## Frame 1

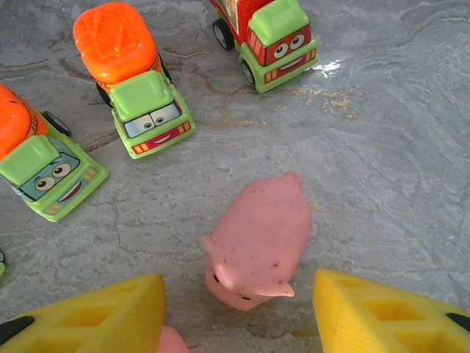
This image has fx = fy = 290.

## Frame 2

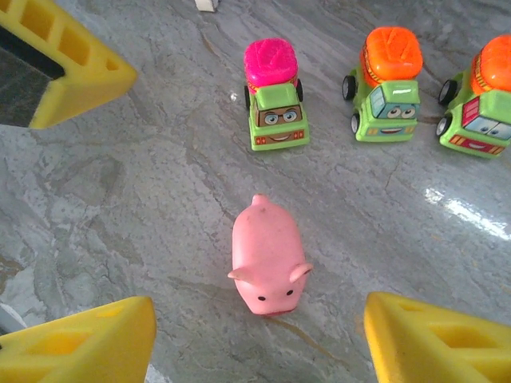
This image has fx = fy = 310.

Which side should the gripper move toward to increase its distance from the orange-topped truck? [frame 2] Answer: left
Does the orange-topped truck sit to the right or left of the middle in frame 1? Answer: left
